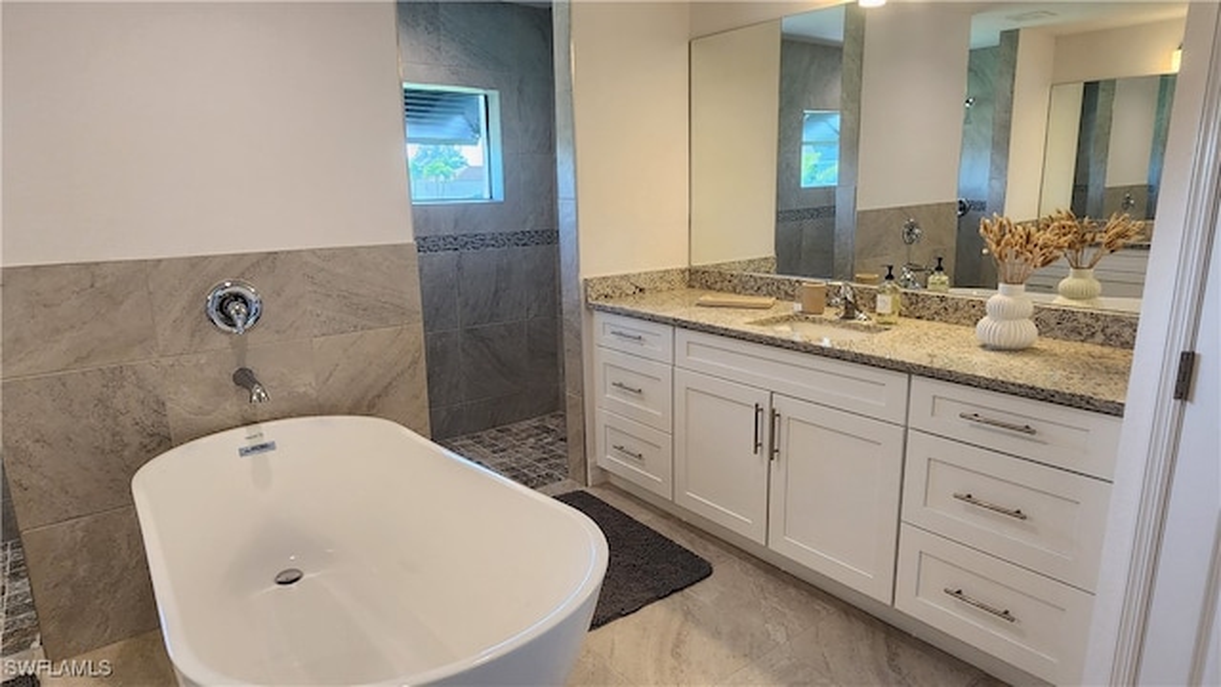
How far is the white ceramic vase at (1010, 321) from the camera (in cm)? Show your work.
Edge pixels: (1006, 283), (1006, 350)
Real size ≈ 19.2 cm
Apparent size = 350 − 283 = 67 px
Focal length ≈ 720 px
Depth = focal length × real size / apparent size = 720 × 19.2 / 67 = 206.3 cm
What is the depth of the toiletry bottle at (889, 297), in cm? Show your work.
Edge pixels: (889, 264), (887, 324)
Real size ≈ 21.3 cm
Apparent size = √((889 − 887)² + (324 − 264)²) = 60 px
Depth = focal length × real size / apparent size = 720 × 21.3 / 60 = 255.6 cm
